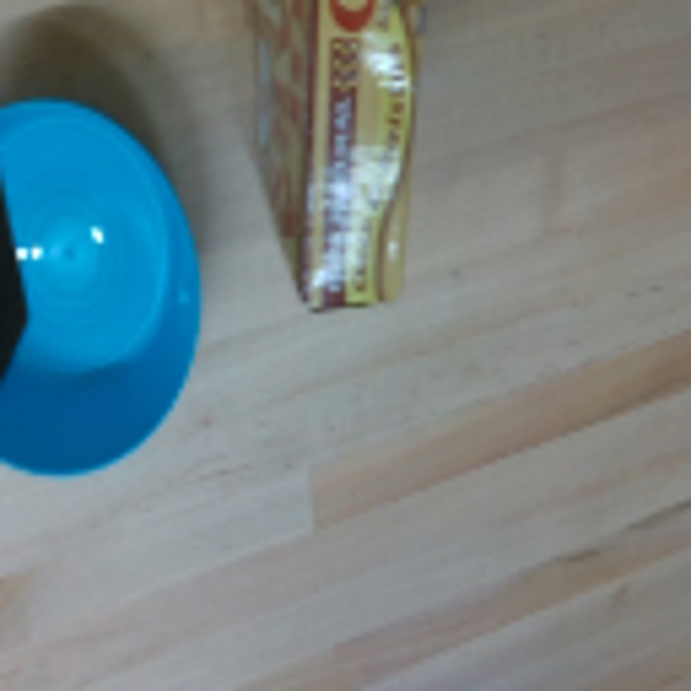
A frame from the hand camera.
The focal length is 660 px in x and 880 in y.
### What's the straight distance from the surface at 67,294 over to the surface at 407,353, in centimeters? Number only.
20.6

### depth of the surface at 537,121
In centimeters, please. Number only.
40.0

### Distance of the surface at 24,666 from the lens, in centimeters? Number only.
42.7

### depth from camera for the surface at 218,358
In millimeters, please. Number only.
403

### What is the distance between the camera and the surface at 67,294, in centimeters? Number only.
38.2

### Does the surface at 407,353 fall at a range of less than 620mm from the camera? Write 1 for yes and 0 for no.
1

